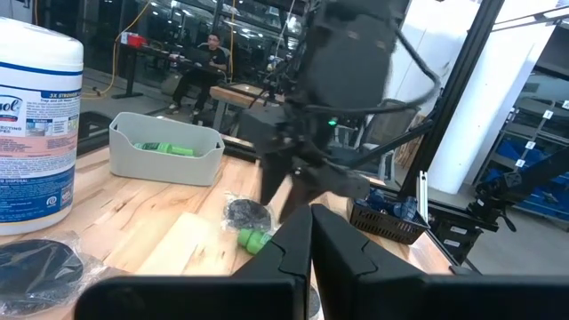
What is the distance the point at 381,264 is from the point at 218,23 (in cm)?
426.2

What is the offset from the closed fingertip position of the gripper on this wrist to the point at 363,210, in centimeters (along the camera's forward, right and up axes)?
(44.0, 13.6, -7.1)

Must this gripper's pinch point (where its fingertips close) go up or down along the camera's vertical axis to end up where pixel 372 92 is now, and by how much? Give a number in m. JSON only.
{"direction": "up", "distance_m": 0.079}

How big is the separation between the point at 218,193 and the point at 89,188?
8.03 inches

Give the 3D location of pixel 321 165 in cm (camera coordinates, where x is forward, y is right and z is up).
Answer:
(29.0, 3.5, -0.3)

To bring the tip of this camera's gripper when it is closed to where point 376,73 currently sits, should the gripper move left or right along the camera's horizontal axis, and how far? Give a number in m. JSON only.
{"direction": "right", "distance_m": 0.067}

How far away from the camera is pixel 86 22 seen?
3.807m

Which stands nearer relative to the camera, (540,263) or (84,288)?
(84,288)

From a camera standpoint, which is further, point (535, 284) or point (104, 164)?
point (104, 164)

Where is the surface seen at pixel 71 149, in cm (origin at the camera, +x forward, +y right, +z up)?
(32.8, -24.7, 1.5)

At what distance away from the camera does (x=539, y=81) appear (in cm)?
351.3

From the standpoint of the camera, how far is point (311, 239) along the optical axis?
80 mm

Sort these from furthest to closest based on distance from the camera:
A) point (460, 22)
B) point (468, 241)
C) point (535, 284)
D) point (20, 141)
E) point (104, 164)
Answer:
1. point (460, 22)
2. point (468, 241)
3. point (104, 164)
4. point (20, 141)
5. point (535, 284)

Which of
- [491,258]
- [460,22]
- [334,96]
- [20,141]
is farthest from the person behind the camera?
[460,22]

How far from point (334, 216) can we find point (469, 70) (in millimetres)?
768

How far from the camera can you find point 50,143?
0.298 metres

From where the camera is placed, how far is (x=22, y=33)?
25.8 centimetres

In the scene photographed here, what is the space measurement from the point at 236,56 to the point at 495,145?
3575 mm

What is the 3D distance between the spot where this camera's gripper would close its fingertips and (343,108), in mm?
157

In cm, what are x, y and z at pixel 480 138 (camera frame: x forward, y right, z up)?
(348.8, 237.4, 30.4)

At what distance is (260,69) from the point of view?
3.789 metres

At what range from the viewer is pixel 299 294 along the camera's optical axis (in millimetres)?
38

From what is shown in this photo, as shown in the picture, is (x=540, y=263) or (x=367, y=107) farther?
(x=540, y=263)

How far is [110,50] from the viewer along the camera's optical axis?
3.854 meters

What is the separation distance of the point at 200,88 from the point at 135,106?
2.739 ft

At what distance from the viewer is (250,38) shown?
12.487 feet

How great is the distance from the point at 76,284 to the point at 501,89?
4.242 meters
